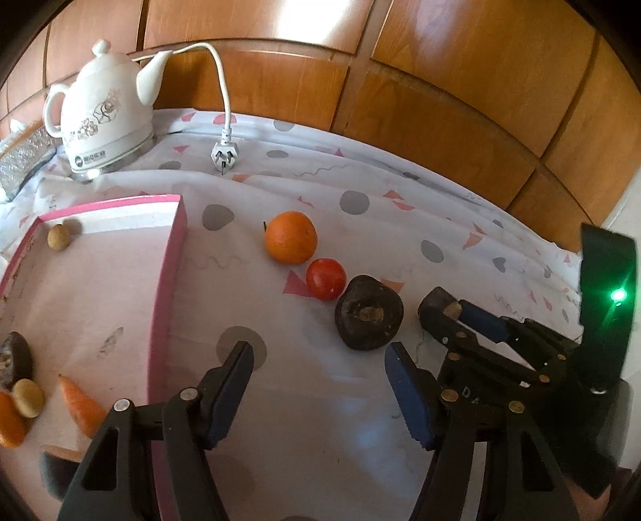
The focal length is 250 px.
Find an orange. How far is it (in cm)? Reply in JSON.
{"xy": [290, 234], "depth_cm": 16.8}
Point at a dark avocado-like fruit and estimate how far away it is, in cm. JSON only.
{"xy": [368, 314], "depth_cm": 15.5}
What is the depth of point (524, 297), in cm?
26.7
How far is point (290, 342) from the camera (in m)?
0.15
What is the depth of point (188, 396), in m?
0.07
